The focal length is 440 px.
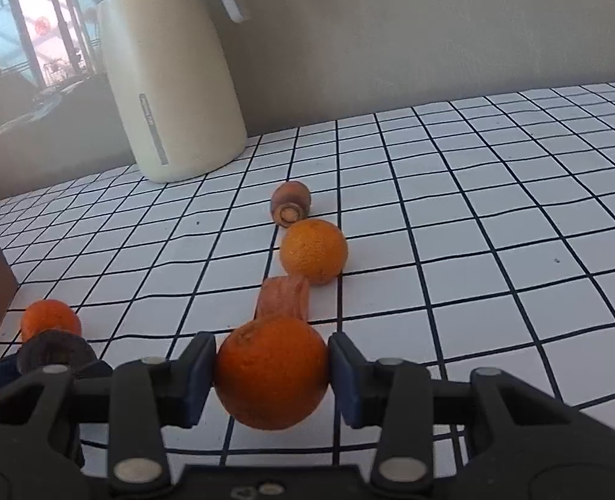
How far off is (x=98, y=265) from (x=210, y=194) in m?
0.13

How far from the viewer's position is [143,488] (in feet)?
0.17

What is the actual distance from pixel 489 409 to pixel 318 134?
455 millimetres

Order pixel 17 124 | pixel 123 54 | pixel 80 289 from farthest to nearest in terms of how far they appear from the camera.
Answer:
pixel 17 124, pixel 123 54, pixel 80 289

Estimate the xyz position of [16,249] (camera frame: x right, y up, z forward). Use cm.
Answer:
(-31.9, -0.1, 42.4)

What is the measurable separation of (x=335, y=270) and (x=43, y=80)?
56.6cm

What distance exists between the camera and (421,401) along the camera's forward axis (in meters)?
0.08

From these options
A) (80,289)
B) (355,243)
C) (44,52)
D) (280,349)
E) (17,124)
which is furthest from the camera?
(17,124)

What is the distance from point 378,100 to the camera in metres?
0.54

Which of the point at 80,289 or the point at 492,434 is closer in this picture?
the point at 492,434

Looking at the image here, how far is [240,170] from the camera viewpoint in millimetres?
459

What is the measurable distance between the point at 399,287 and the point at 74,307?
22.8 centimetres

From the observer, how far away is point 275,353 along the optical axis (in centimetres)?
12.0

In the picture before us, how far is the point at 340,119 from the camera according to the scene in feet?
1.84

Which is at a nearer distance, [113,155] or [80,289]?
[80,289]

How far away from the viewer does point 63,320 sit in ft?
0.78

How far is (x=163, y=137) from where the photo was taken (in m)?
0.44

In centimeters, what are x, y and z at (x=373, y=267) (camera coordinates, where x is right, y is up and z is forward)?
(4.0, -1.0, 26.9)

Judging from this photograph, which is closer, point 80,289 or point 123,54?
point 80,289

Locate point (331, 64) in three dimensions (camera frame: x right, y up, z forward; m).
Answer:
(0.032, 0.228, 0.525)

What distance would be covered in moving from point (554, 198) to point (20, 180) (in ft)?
2.45

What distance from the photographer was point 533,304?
20.9 cm

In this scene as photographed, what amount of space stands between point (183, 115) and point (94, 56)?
0.23 meters
